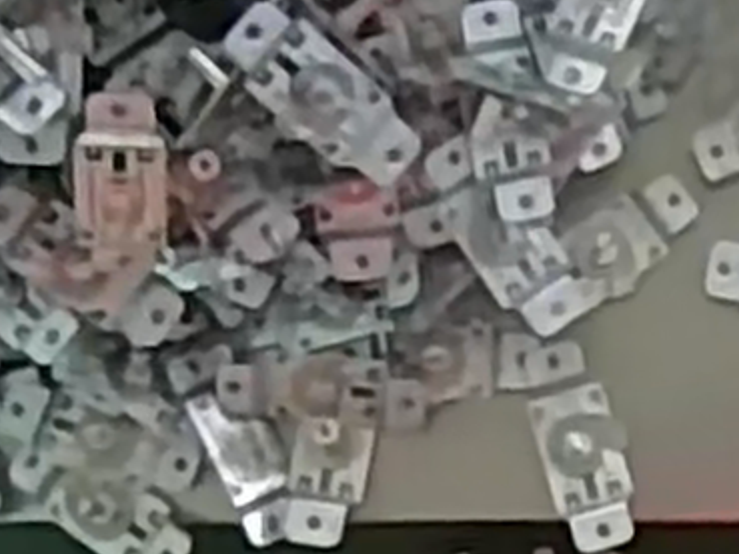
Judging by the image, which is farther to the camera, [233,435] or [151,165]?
[233,435]

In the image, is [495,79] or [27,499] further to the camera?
[27,499]

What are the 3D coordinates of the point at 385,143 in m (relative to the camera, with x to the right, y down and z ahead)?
(0.005, -0.038, 0.457)

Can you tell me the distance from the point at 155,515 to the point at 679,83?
0.725ft

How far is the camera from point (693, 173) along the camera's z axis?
0.509 metres

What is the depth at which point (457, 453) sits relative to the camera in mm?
517

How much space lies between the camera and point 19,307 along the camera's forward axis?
1.687 feet

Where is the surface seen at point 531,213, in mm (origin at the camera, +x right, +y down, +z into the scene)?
(48, -19, 478)

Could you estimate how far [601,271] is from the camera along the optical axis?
511mm

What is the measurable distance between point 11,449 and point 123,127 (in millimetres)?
142

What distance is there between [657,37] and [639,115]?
26 millimetres

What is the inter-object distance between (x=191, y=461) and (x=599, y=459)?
0.133m

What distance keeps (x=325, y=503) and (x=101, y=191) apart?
126 millimetres

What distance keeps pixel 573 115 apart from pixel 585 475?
0.116 metres

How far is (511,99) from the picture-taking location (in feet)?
1.520

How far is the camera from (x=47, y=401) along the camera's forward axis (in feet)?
1.771

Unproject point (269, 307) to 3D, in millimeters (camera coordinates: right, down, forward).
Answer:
(-31, 9, 511)

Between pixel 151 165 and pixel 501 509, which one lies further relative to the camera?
pixel 501 509

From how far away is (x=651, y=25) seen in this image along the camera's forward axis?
50.6 cm

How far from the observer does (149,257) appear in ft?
1.593

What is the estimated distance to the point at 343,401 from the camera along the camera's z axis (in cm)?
51.8
